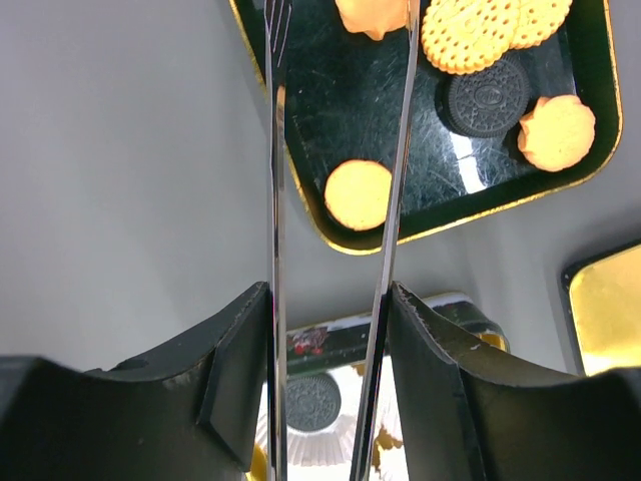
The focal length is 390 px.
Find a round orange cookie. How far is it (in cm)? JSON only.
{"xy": [557, 134], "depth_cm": 21.8}
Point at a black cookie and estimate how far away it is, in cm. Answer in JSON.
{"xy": [486, 102], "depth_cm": 21.6}
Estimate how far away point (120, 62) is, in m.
0.225
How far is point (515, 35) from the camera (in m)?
0.209
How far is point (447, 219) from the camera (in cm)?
23.2
